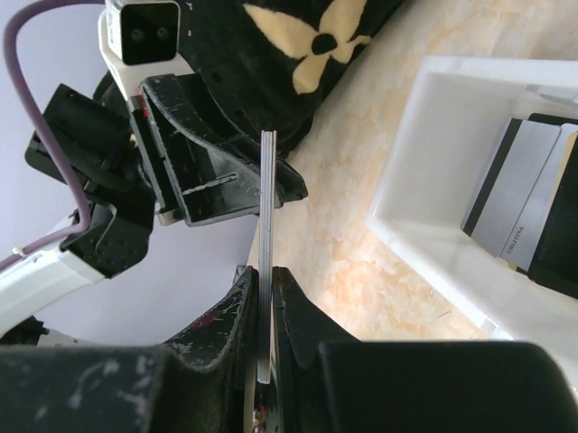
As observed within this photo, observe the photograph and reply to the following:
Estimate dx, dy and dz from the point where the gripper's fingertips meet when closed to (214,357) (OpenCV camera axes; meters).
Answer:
(-0.005, 0.002, -0.083)

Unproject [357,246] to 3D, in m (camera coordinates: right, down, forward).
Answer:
(0.076, 0.034, 0.439)

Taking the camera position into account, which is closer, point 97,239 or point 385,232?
point 385,232

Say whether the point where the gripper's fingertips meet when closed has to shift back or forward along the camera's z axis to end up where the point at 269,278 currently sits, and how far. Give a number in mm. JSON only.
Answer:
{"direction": "back", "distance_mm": 23}

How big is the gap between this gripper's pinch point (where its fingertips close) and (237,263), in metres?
0.749

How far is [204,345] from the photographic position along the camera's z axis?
0.075 meters

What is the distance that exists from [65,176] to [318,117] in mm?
377

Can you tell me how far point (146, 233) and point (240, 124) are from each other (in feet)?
0.519

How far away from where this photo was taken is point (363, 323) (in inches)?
16.02

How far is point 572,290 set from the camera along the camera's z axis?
20.6 cm

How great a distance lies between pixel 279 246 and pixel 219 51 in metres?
0.341

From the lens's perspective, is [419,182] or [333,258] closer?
[419,182]

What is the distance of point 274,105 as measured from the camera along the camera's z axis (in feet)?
1.593

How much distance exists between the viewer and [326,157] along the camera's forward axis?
0.540m

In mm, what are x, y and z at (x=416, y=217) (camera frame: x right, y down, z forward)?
(91, 1, 281)

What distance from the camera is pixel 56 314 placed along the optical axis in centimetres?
80.6

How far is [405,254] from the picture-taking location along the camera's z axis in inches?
9.43

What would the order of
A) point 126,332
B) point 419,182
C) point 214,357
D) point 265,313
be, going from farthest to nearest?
point 126,332 > point 419,182 > point 265,313 > point 214,357

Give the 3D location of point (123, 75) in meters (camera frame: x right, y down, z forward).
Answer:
(-0.110, -0.094, 0.256)

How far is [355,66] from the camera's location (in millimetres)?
496

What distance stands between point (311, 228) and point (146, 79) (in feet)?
1.158

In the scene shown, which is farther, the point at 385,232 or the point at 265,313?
the point at 385,232

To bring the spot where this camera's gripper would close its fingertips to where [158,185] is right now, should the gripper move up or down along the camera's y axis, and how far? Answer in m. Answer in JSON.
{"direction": "up", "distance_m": 0.042}

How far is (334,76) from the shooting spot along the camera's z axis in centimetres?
48.4

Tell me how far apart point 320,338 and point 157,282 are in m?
0.829

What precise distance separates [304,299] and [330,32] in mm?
356

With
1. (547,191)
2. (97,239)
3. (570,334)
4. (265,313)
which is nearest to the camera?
(265,313)
